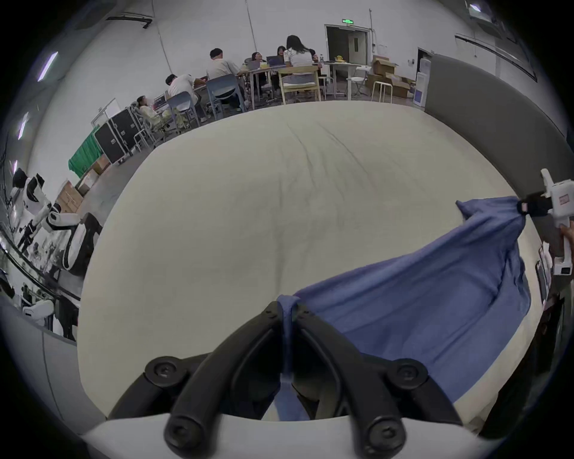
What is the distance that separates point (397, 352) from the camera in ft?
0.433

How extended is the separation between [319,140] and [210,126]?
729mm

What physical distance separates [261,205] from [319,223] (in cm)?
13.5

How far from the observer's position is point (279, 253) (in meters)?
0.296

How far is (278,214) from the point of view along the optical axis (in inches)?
13.64

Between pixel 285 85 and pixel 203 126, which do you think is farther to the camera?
pixel 285 85

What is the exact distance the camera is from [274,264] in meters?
0.285

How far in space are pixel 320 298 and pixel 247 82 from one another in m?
3.476

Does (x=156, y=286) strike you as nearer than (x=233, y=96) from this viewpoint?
Yes

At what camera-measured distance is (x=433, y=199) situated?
31.7cm

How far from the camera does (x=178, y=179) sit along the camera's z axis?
0.506 metres

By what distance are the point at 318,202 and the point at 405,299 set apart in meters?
0.249

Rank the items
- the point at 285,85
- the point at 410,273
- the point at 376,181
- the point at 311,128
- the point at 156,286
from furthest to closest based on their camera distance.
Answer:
the point at 285,85 → the point at 311,128 → the point at 376,181 → the point at 156,286 → the point at 410,273

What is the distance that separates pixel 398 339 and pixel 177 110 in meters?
3.517

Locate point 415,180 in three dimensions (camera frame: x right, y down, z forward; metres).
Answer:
(0.343, -0.133, 0.359)

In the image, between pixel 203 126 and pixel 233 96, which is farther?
pixel 233 96

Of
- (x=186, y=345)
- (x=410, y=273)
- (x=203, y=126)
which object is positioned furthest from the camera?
(x=203, y=126)

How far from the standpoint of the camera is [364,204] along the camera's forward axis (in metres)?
0.333

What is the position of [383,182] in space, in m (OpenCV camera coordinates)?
(0.236, -0.119, 0.367)

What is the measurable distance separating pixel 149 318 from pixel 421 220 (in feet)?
2.011

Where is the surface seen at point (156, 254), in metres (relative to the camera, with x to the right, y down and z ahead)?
(-0.319, 0.059, 0.334)

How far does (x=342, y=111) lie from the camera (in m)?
0.692

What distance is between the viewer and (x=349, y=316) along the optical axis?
166mm
